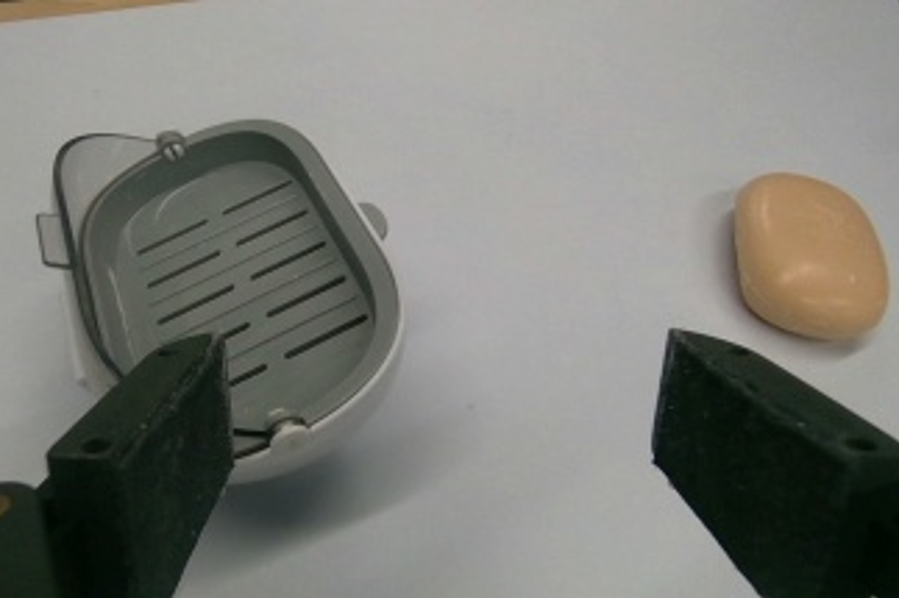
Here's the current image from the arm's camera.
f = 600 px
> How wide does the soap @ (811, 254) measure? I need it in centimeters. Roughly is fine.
6
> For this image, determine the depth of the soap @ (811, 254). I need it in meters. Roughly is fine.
0.23
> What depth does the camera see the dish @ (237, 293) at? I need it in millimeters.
184
